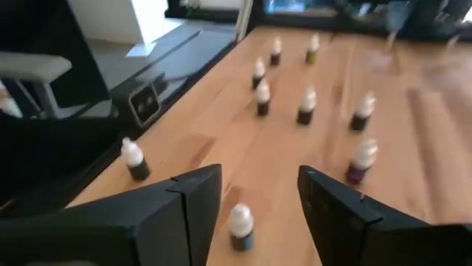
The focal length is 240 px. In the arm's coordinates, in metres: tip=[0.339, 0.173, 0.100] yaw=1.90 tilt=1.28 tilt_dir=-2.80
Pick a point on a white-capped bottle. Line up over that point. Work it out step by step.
White-capped bottle: pixel (131, 152)
Where the gripper would land: below the picture
Gap right in the picture ≈ -0.117 m
Gap up in the picture ≈ 0.093 m
Picture right, in the arm's axes = (cos(yaw), sin(yaw)) = (cos(1.90), sin(1.90)) = (-0.323, 0.946)
Picture up, in the arm's axes = (-sin(yaw), cos(yaw)) = (-0.946, -0.323)
Move = gap right · picture right + gap up · picture up = -0.117 · (-0.323, 0.946) + 0.093 · (-0.946, -0.323) = (-0.050, -0.141) m
Goal = tip + move = (0.339, 0.173) + (-0.050, -0.141) = (0.289, 0.032) m
Distance to move = √((-0.050)² + (-0.141)²) = 0.150 m
Lined up already (within 0.02 m)? 0.150 ≥ 0.02, so no
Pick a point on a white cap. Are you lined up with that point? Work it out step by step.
White cap: pixel (241, 220)
Where the gripper would land: below the picture
Gap right in the picture ≈ -0.015 m
Gap up in the picture ≈ 0.024 m
Picture right, in the arm's axes = (cos(yaw), sin(yaw)) = (cos(1.90), sin(1.90)) = (-0.323, 0.946)
Picture up, in the arm's axes = (-sin(yaw), cos(yaw)) = (-0.946, -0.323)
Move = gap right · picture right + gap up · picture up = -0.015 · (-0.323, 0.946) + 0.024 · (-0.946, -0.323) = (-0.018, -0.022) m
Goal = tip + move = (0.339, 0.173) + (-0.018, -0.022) = (0.321, 0.151) m
Distance to move = √((-0.018)² + (-0.022)²) = 0.028 m
Lined up (within 0.02 m)? 0.028 ≥ 0.02, so no
